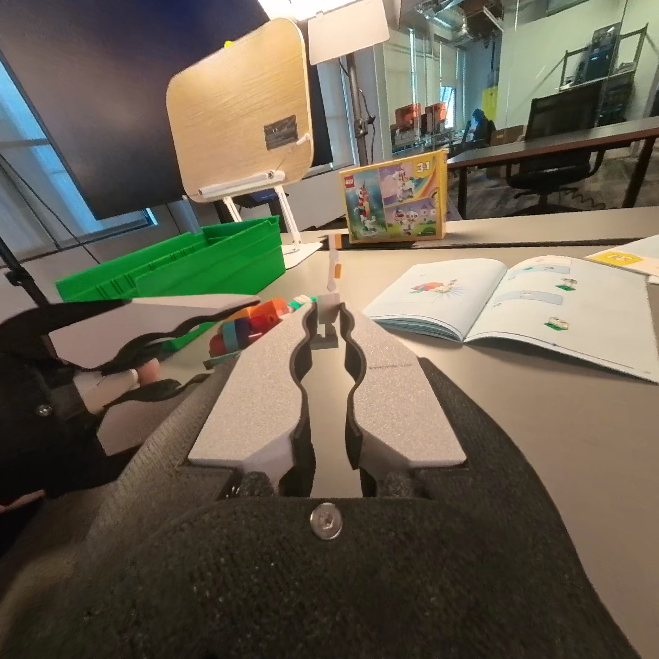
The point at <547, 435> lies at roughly 6.6 in from the camera.
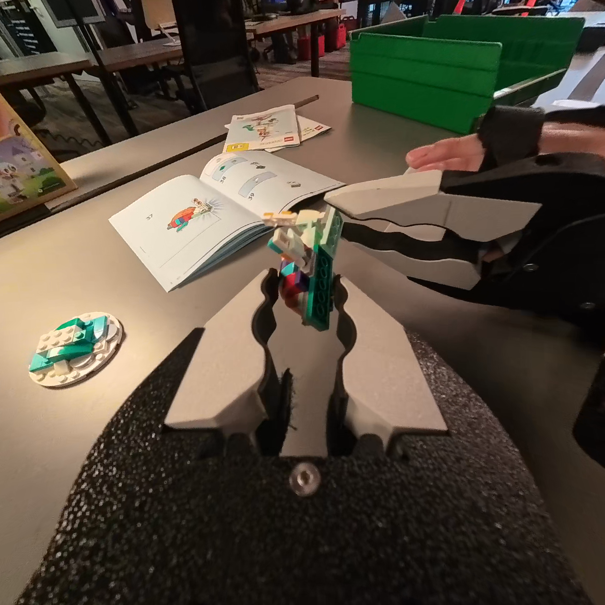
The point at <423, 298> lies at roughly 8.2 in from the camera.
